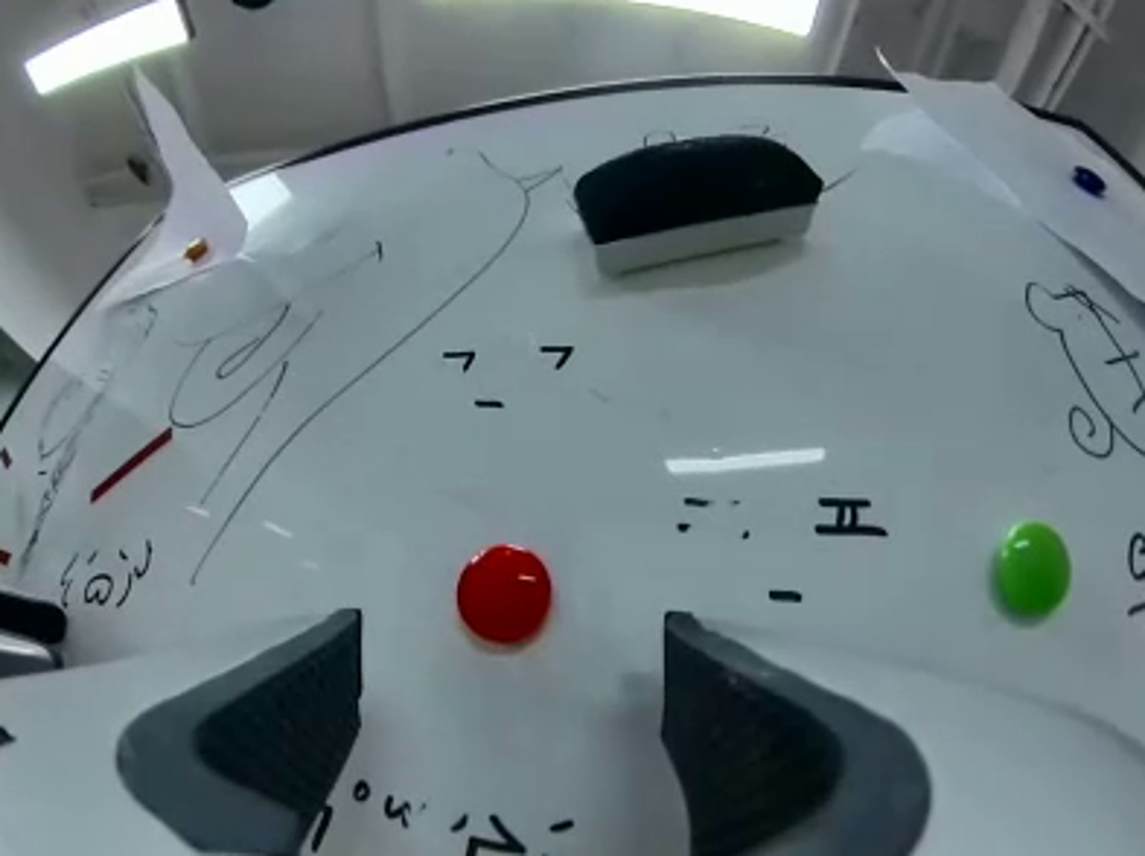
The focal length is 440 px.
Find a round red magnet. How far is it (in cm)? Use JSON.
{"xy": [502, 595], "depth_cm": 13.0}
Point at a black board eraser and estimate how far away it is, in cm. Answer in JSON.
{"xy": [703, 196], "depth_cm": 18.1}
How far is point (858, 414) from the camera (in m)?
0.135
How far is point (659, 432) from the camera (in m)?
0.153
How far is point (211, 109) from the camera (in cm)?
222.3
